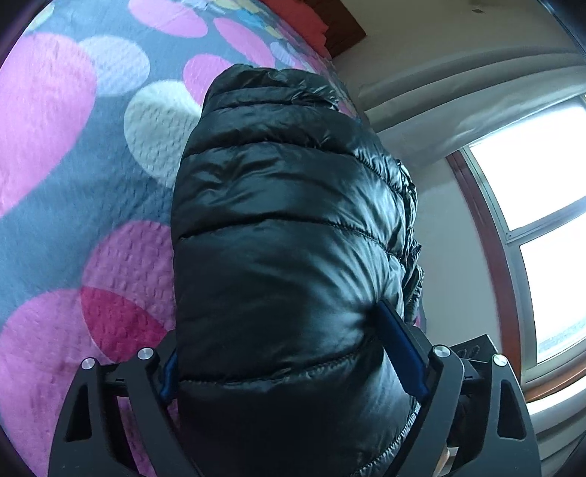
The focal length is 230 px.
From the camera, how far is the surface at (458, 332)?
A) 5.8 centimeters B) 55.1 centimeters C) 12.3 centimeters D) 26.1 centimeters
B) 55.1 centimeters
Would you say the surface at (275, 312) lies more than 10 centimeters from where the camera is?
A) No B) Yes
A) No
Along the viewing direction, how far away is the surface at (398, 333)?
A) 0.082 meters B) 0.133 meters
A) 0.082 meters
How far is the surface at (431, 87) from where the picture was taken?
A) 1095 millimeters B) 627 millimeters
B) 627 millimeters
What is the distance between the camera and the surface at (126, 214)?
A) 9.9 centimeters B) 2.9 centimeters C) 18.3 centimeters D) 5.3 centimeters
A) 9.9 centimeters
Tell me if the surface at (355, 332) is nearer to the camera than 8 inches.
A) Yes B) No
A) Yes
